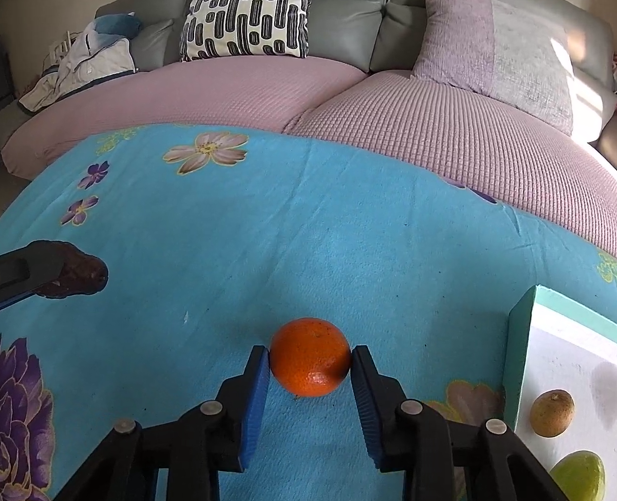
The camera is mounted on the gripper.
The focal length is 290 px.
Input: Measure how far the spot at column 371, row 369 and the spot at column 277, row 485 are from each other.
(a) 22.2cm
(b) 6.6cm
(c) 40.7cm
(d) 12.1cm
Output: b
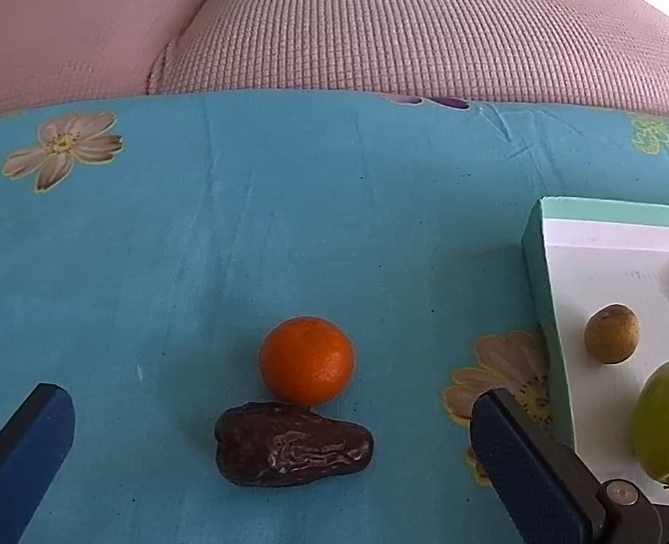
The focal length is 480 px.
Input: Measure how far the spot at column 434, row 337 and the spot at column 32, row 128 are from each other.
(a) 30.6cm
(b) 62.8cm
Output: a
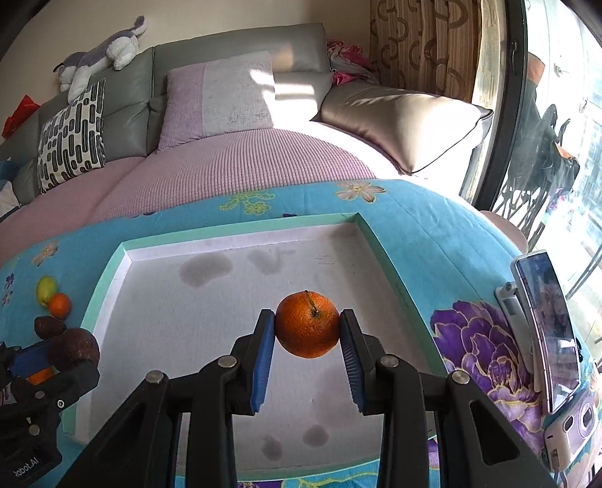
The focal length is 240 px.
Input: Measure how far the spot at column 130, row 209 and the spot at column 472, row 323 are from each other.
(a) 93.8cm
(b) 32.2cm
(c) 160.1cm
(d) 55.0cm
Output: d
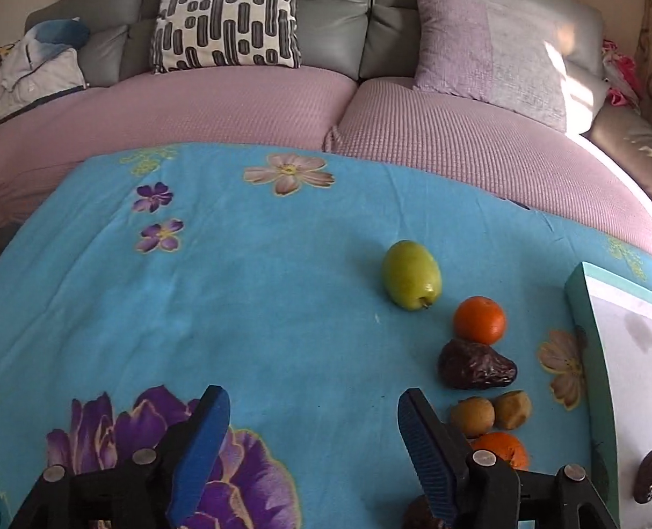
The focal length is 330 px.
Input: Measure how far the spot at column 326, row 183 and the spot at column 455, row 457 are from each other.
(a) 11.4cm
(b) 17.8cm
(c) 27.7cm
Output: c
